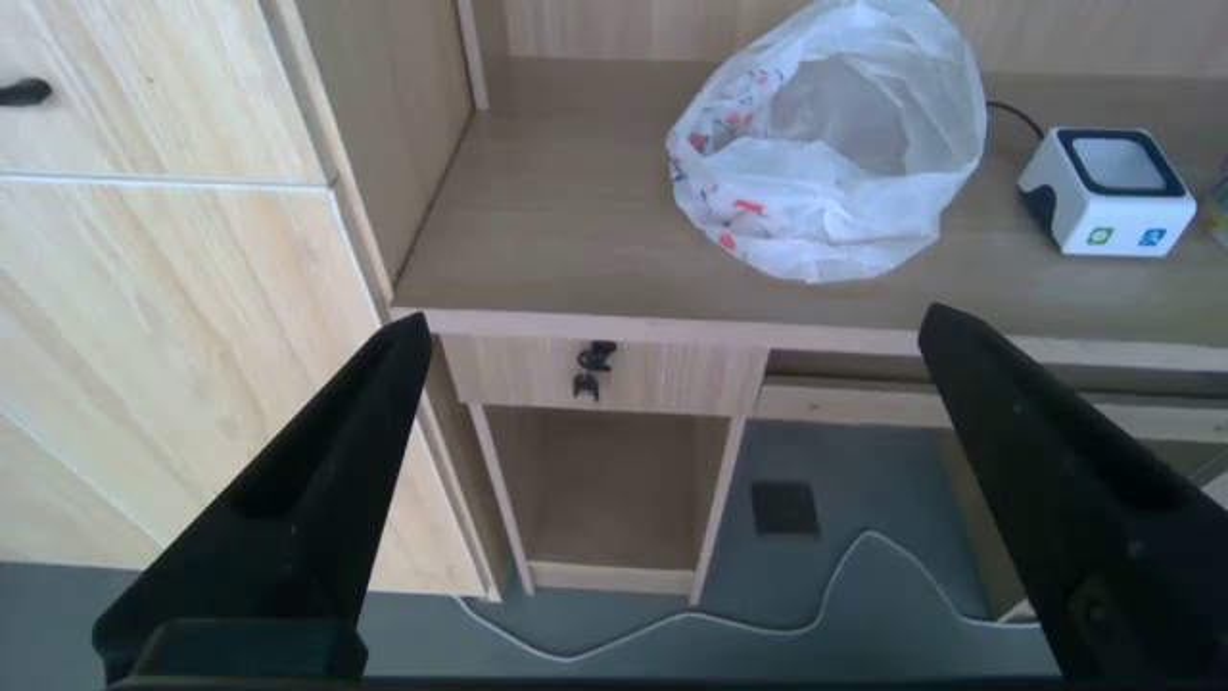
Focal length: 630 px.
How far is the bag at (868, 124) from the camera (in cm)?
55.9
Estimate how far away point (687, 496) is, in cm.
99.6
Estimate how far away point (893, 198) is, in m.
0.482
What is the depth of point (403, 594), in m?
1.005
